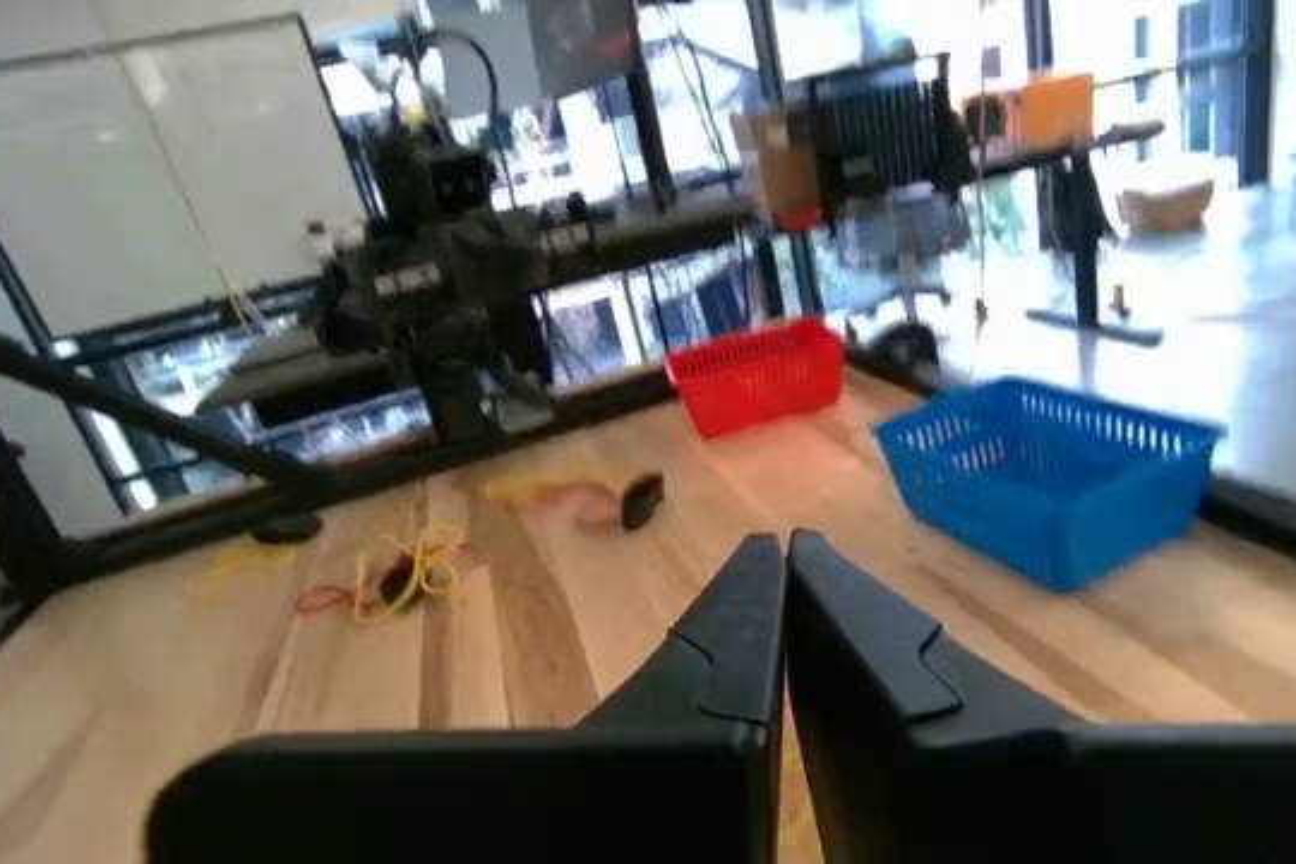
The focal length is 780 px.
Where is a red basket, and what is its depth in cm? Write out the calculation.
Position in the image: (757, 375)
Edges: (683, 396), (840, 354)
Apparent size = √((840 − 683)² + (396 − 354)²) = 163 px
Actual size ≈ 13.6 cm
Distance = focal length × actual size ÷ apparent size = 780 × 13.6 ÷ 163 = 65.1 cm
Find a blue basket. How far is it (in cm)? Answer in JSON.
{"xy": [1054, 476], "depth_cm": 47.1}
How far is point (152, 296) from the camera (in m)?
2.727
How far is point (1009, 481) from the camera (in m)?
0.479
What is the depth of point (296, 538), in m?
0.641
